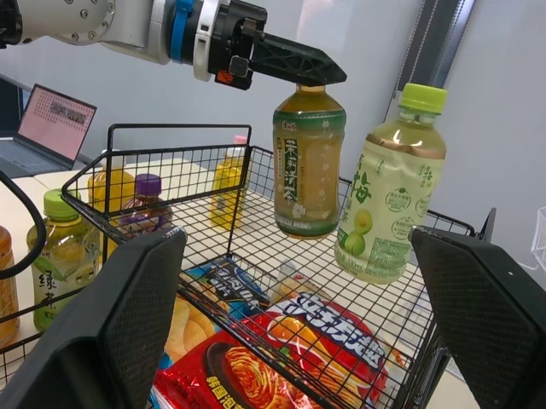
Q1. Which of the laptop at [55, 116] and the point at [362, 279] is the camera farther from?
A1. the laptop at [55, 116]

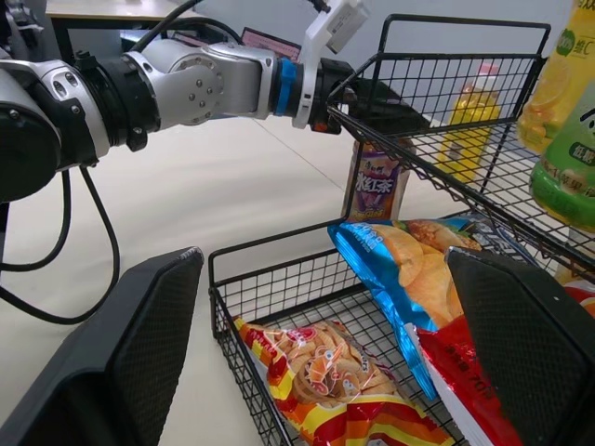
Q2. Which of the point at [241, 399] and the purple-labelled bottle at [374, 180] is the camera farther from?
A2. the purple-labelled bottle at [374, 180]

